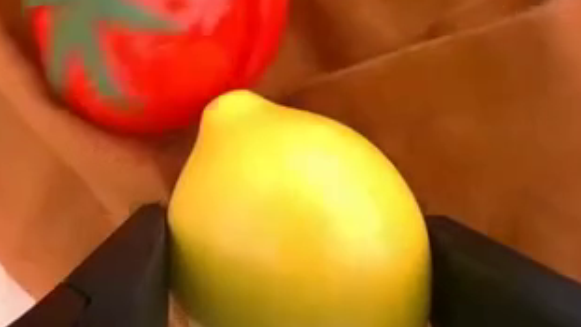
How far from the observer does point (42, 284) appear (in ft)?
0.493

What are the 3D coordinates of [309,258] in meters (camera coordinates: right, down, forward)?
(0.002, 0.013, 0.087)

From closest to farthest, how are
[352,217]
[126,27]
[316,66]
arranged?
1. [352,217]
2. [126,27]
3. [316,66]

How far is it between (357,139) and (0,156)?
3.90 inches

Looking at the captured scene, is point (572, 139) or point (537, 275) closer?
point (537, 275)

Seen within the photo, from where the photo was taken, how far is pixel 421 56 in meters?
0.136

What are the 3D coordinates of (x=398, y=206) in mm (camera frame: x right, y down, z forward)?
(16, 6, 91)

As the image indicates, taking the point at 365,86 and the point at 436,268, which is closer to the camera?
the point at 436,268

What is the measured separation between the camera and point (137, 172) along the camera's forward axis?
13.2 cm

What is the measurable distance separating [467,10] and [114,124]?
0.086 meters

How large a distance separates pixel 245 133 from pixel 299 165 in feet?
0.034

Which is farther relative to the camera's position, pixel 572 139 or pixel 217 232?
pixel 572 139

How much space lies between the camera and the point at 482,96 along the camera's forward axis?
0.133m

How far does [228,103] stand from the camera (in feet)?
0.322

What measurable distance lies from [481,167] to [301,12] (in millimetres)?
57

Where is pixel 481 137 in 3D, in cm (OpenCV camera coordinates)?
(4.1, -0.6, 13.4)

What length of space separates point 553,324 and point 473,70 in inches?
2.73

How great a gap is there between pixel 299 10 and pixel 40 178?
7.7cm

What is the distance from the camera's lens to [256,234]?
8.8 centimetres

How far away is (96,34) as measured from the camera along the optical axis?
11.4cm

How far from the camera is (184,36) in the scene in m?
0.111

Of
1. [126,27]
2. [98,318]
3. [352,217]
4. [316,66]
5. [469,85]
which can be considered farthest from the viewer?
[316,66]

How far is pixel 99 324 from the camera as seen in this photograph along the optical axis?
0.066 meters
